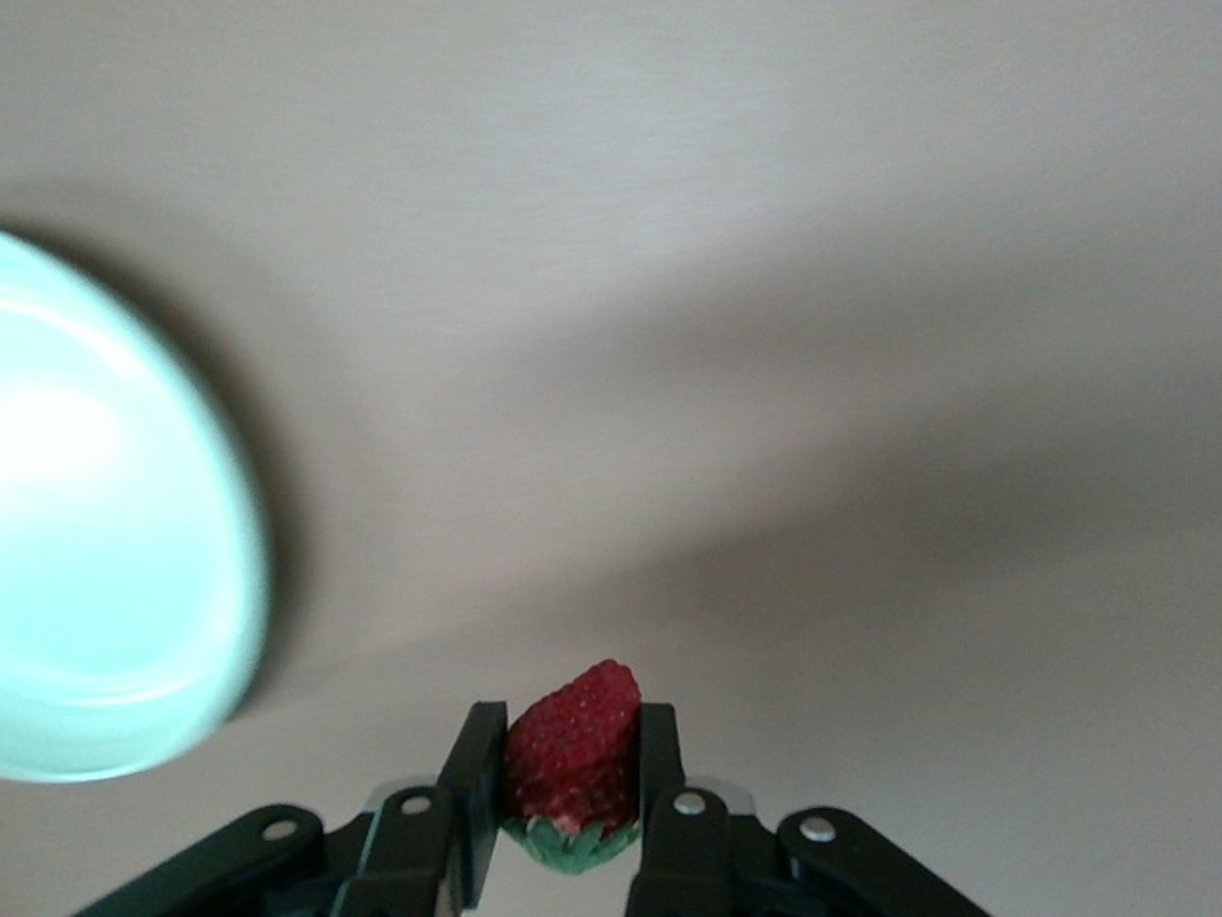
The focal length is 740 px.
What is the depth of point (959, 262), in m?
0.197
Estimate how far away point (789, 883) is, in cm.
10.5
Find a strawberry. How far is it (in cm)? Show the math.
Pixel: (569, 749)
Opposite edges: (570, 872), (573, 681)
Apparent size = sqrt((573 - 570)**2 + (872 - 681)**2) = 191 px
True size ~ 3.6 cm
Depth = focal length * true size / apparent size = 740 * 3.6 / 191 = 13.9 cm
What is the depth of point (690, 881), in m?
0.091
